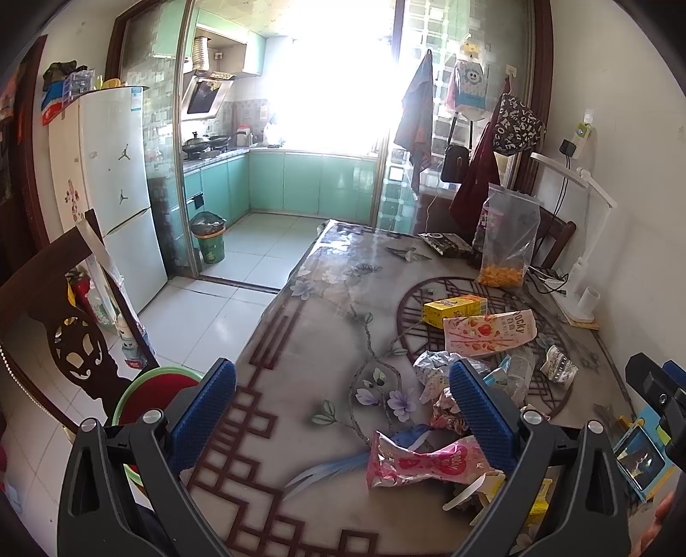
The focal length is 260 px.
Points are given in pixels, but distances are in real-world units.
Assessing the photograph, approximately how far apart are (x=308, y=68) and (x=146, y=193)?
238.8cm

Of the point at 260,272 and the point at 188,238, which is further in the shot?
the point at 260,272

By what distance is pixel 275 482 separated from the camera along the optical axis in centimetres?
24.1

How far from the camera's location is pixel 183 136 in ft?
6.30

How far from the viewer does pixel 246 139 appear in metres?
2.64

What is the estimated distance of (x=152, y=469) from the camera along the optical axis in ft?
0.13

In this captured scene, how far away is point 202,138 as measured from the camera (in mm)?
1932

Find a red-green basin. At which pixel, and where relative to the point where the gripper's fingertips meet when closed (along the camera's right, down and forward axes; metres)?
(149,394), offset (-0.391, 0.179, 0.263)

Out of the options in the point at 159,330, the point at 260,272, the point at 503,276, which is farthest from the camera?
the point at 260,272

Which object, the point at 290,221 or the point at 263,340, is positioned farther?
the point at 290,221

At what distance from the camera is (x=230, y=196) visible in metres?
2.42

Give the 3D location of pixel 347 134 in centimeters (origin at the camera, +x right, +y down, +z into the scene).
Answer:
(5.0, -176.4, 264.4)

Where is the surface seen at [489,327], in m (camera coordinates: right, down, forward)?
(0.240, 0.065, 0.383)

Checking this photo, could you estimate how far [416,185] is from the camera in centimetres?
112.7

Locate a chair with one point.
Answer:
(59,326)

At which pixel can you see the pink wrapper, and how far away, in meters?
[424, 465], 0.246 meters

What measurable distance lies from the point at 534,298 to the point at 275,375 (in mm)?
701

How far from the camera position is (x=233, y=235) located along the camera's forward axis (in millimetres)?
2383

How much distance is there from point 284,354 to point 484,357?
13.37 inches

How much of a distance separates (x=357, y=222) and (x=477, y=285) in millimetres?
2317
